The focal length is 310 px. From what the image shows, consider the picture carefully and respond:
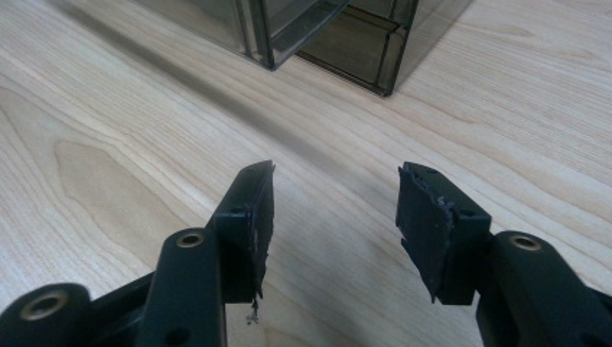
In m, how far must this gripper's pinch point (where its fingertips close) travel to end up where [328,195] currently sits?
0.02

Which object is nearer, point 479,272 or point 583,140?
point 479,272

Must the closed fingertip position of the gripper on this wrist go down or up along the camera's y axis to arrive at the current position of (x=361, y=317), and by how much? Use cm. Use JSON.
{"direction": "down", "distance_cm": 4.1}

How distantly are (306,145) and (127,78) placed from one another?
0.347ft

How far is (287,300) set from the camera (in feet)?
0.35

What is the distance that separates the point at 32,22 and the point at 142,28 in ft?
0.23

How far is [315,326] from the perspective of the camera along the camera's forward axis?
10.2 cm

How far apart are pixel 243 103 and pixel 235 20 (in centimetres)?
9.4

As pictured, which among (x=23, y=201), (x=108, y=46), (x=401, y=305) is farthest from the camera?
(x=108, y=46)

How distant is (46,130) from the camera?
14.7 centimetres

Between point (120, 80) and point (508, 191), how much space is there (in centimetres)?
19.6

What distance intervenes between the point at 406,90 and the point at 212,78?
0.10 metres

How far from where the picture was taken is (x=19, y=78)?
16.7 cm

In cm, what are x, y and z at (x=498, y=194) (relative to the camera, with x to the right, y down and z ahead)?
(8.0, 0.9, 13.0)

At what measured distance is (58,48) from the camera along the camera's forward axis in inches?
7.14

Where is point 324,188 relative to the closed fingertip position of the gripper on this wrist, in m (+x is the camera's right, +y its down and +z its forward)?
(-0.001, 0.000, 0.018)

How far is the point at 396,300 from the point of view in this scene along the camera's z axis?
10.7 centimetres

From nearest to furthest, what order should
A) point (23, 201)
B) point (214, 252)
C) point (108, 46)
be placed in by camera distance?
point (214, 252) → point (23, 201) → point (108, 46)

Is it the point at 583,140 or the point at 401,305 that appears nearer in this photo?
the point at 401,305

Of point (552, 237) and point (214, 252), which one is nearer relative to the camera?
point (214, 252)

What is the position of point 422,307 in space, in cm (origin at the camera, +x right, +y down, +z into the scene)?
(3.9, 4.5, 10.6)

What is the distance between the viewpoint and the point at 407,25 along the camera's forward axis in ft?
0.42

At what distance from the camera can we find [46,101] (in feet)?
0.52

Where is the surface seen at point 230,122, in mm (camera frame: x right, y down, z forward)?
(-36, -24, 151)

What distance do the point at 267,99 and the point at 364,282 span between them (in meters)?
0.10

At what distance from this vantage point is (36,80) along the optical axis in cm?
16.6

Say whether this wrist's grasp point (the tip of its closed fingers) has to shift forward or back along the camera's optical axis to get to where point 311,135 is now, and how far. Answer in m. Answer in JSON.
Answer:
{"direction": "forward", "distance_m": 0.034}
